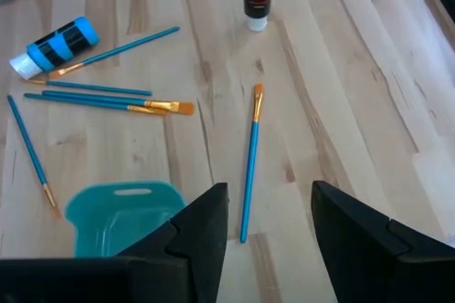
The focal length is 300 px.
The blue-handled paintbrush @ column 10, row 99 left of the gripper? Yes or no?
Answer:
yes
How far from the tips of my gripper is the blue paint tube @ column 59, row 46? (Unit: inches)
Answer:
14.2 inches
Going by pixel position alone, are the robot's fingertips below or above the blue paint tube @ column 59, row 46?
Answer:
below
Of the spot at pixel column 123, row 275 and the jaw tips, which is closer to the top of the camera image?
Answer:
the jaw tips
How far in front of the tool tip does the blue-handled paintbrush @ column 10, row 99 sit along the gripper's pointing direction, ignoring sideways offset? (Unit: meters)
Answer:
0.254 meters
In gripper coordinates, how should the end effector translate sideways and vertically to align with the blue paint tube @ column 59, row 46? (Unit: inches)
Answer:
left: 9.2 inches and up: 1.8 inches
